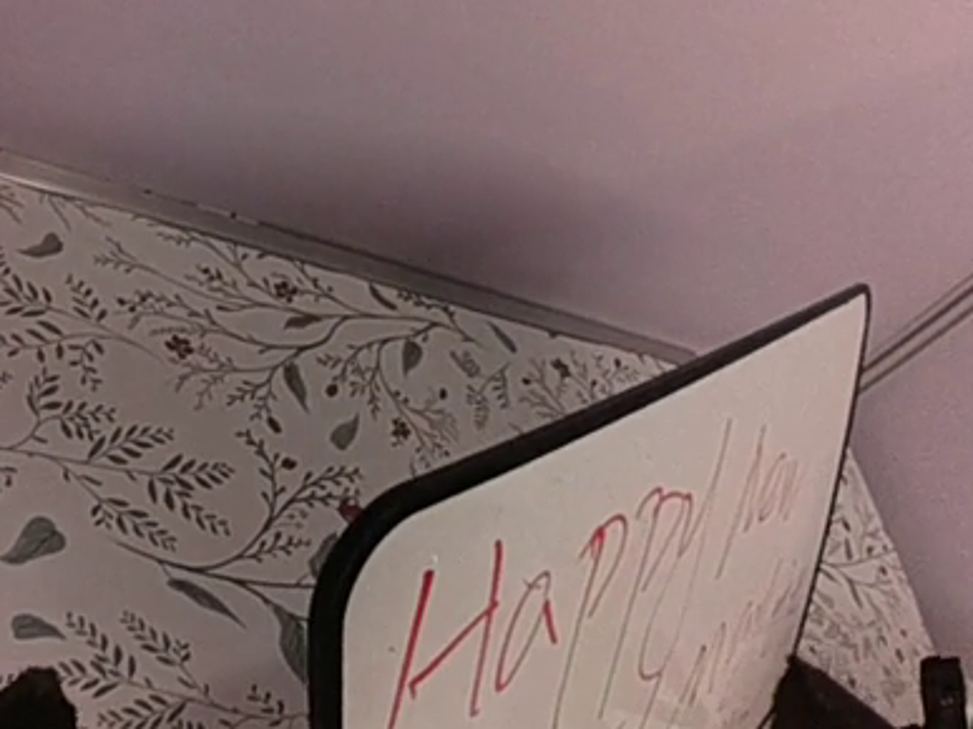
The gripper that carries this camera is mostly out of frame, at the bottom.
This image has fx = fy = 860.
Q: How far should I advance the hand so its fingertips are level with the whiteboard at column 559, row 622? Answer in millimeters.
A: 102 mm
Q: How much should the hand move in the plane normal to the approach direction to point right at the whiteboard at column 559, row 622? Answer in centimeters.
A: right: 3.8 cm, down: 9.4 cm
